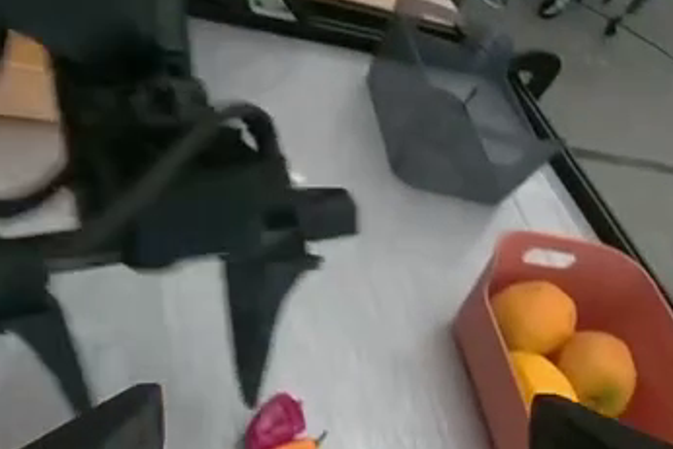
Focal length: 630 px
What is the forward (approach-axis) distance from the jaw tips to the yellow fruit at (596,358)? -> approx. 29.7 cm
The yellow fruit at (596,358) is on the left or the right of the end effector? -> right
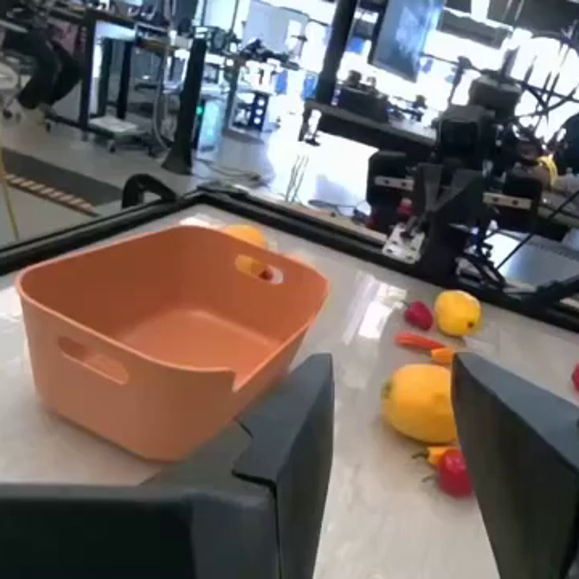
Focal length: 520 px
What is the forward (approach-axis) distance from the jaw tips to the fruit at (417,388)? -> approx. 23.6 cm
The shallow orange plastic bin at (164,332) is on the left or the right of the end effector? -> left
